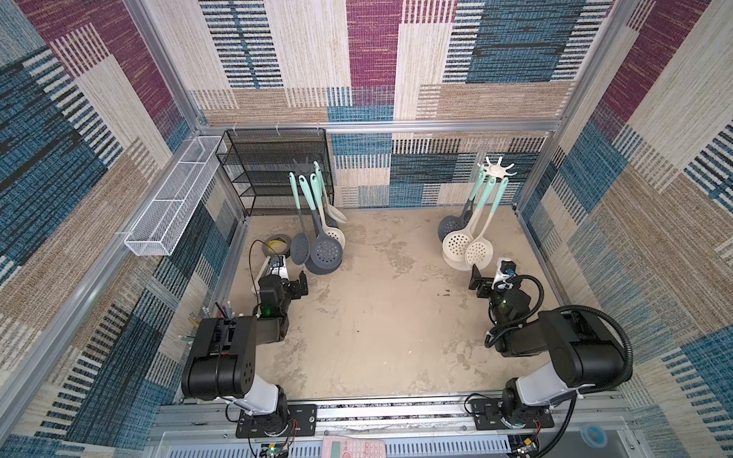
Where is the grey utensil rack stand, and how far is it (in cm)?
(304, 169), 76.2 cm
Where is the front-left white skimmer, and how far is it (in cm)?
(334, 236), 95.5 cm
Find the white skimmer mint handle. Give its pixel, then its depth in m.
(336, 214), 1.065 m
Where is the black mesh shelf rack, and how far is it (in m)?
(259, 161), 1.082 m
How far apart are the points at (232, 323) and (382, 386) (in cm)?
47.0
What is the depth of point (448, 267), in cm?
104.0
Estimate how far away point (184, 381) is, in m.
0.44
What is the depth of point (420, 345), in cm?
87.7
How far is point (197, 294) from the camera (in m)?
0.95
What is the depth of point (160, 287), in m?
0.78
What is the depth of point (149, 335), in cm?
74.3
